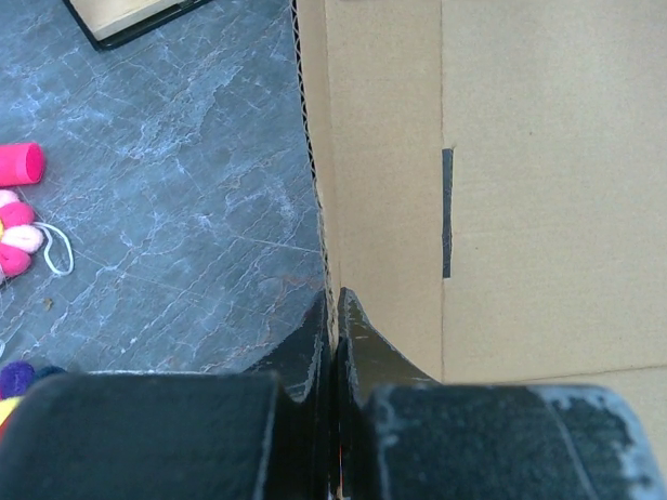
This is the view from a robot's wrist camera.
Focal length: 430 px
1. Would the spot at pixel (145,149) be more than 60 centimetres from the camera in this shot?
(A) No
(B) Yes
A
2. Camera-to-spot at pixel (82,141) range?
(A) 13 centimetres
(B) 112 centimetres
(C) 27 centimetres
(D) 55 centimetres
C
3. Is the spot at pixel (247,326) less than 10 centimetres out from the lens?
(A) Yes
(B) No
B
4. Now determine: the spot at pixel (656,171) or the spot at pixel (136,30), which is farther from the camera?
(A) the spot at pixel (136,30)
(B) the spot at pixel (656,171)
A
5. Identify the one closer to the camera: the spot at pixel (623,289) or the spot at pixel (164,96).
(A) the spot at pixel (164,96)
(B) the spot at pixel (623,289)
B
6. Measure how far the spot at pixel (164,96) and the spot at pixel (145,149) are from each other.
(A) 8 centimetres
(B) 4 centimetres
B
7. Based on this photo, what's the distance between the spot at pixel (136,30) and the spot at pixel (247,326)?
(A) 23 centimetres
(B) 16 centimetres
A
